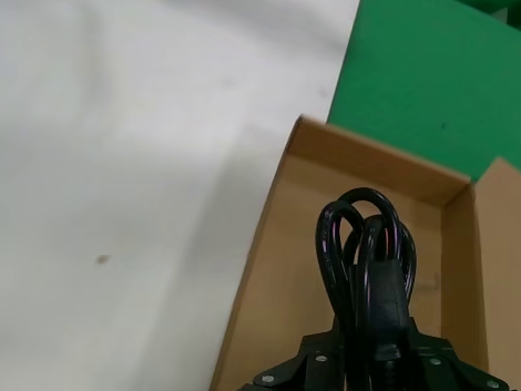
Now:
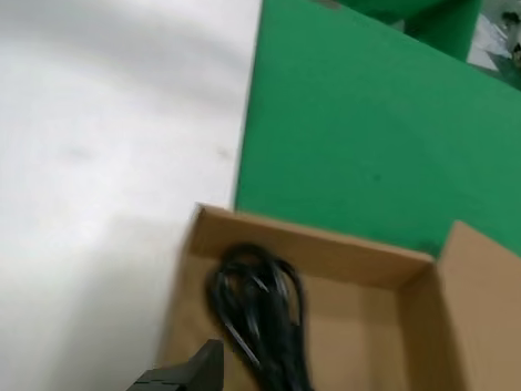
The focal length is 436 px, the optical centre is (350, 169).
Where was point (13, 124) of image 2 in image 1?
[191, 60]
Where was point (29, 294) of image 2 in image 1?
[196, 157]
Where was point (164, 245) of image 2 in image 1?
[276, 145]
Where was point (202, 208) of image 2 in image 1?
[300, 117]
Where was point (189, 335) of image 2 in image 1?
[287, 200]
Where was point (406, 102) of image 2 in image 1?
[479, 72]
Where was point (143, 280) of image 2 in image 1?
[261, 164]
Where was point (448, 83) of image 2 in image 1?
out of view
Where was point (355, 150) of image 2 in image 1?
[426, 104]
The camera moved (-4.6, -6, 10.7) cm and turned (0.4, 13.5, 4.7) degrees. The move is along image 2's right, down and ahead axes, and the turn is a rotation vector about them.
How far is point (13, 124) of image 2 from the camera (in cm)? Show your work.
Match in image 1: (191, 60)
Lens distortion: small
With the camera's turn undone = (191, 60) rotated by (-0.4, -13.5, -4.7) degrees = (52, 69)
Parallax in y = 69 - 124 = -55 px
Pixels from centre = 69 - 169 = -100 px
Depth = (focal length * move down - pixels from centre * move ahead) / parallax = (436 * (-6) - (-100) * 10.7) / (-55) = (-2616 - (-1070)) / (-55) = -1546 / (-55) = 28.1 cm
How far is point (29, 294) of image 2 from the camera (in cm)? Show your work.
Match in image 1: (196, 157)
Lens distortion: too large to triangulate
Depth: about 23.2 cm
